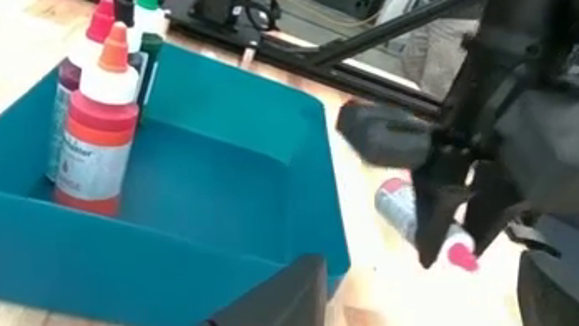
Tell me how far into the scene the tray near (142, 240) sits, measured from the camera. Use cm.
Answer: roughly 25.5 cm
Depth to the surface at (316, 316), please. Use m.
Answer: roughly 0.094 m
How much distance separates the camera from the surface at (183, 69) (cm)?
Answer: roughly 47.4 cm
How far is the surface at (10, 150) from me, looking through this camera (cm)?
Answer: roughly 31.0 cm
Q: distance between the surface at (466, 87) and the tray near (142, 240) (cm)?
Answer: roughly 18.6 cm
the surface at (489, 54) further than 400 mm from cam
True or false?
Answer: false
